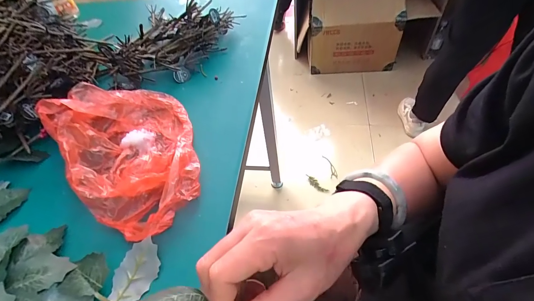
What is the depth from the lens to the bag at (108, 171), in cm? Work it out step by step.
Edge pixels: (83, 82), (152, 235)
Physical span across the line of sight ≈ 20.8 cm
Span in the image = √((152 - 83)² + (235 - 82)²) = 168 px
Focal length ≈ 270 px
Depth = focal length × physical span / span in the image = 270 × 20.8 / 168 = 33.4 cm
